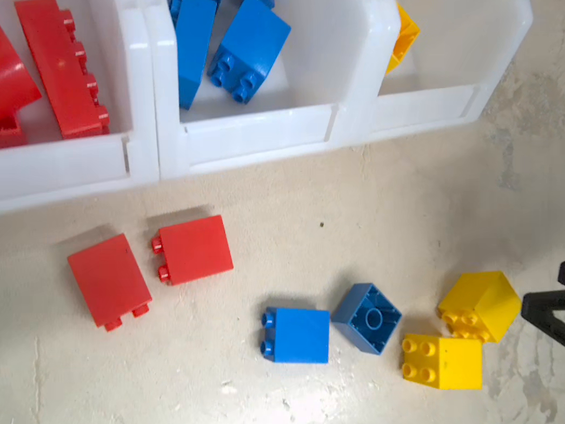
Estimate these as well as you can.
To centre the yellow brick at pixel <444, 360> in the photo, should the yellow brick at pixel <444, 360> be slid left or right, as seen from the camera? Answer: Left.
If the arm swaps the places of the blue brick at pixel <364, 318> and the small yellow lego at pixel <479, 309>, which way does the blue brick at pixel <364, 318> travel in the image, left or right? Answer: Right.
With x increasing rightward in the image, would sorting the list [the blue brick at pixel <364, 318>, the small yellow lego at pixel <479, 309>] by ascending x leave it unchanged? Answer: Yes.
After mirroring the image top-to-bottom, is the yellow brick at pixel <444, 360> on the right or left side? Answer: Right.
